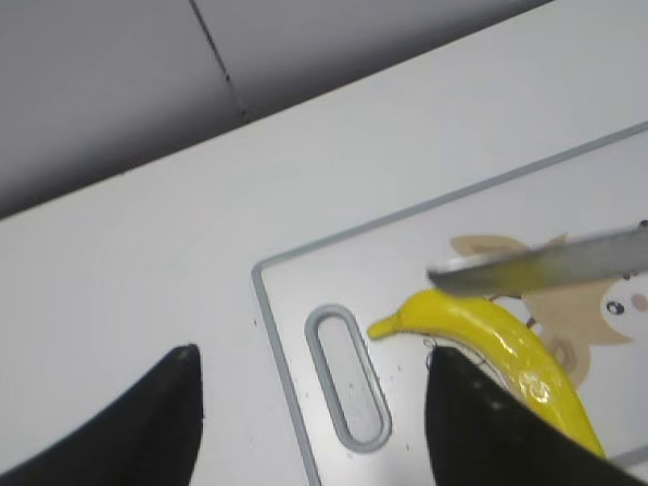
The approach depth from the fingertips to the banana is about 22.7cm.
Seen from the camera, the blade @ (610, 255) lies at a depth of 40.5cm.
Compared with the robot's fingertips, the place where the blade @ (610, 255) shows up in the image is higher.
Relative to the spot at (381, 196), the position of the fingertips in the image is lower.
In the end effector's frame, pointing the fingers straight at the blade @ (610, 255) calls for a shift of 22.8cm right and 8.2cm down.
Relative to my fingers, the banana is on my right.
